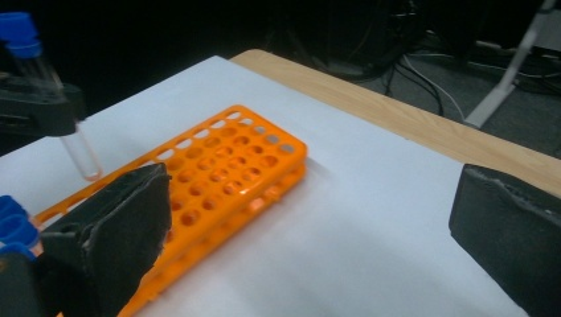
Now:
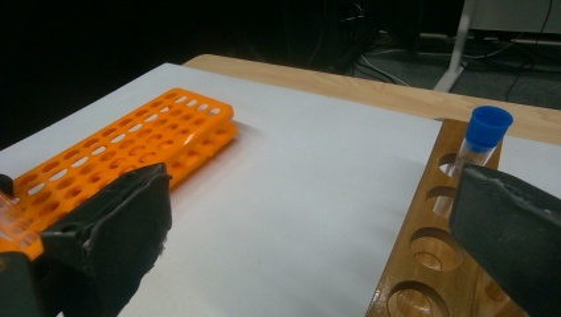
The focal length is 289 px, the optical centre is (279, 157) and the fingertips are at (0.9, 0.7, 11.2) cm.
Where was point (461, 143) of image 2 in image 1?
out of view
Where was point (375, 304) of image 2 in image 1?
out of view
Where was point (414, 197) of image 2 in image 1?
out of view
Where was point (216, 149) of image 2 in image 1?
[282, 192]
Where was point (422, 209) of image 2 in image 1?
out of view
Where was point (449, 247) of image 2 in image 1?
out of view
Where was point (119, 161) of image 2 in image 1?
[182, 200]
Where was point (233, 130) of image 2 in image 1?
[302, 169]
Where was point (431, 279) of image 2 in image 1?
out of view
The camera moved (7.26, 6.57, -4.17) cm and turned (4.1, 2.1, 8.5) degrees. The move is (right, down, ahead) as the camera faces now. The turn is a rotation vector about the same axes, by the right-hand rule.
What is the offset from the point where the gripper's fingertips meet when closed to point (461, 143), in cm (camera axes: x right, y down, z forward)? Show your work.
Same point in image 1: out of view, so can't triangulate
Depth by eye ≈ 17.6 cm
Right of the camera = (x - centre x) × depth / focal length = (461 - 279) × 17.6 / 289 = 11.1 cm
Down from the camera = (y - centre y) × depth / focal length = (143 - 157) × 17.6 / 289 = -0.9 cm
Offset = (right, down, depth) - fingertips = (11.1, -0.9, 17.6) - (0.9, 0.7, 11.2) = (10.2, -1.6, 6.4) cm
Would closing now pinch that exact spot? no
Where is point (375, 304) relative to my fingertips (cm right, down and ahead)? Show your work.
Same point in image 1: out of view, so can't triangulate
Depth by eye ≈ 11.9 cm
Right of the camera = (x - centre x) × depth / focal length = (375 - 279) × 11.9 / 289 = 4.0 cm
Down from the camera = (y - centre y) × depth / focal length = (304 - 157) × 11.9 / 289 = 6.1 cm
Offset = (right, down, depth) - fingertips = (4.0, 6.1, 11.9) - (0.9, 0.7, 11.2) = (3.1, 5.4, 0.7) cm
Would closing now pinch that exact spot? no
